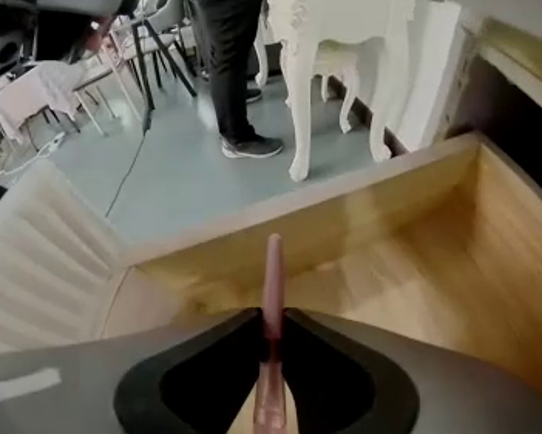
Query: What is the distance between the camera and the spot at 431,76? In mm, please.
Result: about 588 millimeters
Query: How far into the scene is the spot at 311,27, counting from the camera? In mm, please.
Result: about 510 millimeters
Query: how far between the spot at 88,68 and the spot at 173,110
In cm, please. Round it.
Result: about 76 centimeters
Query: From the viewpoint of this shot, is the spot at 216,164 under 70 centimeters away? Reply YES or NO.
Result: NO
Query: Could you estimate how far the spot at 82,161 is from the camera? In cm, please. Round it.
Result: about 135 centimeters
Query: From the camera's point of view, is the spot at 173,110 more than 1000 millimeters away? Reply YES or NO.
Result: YES
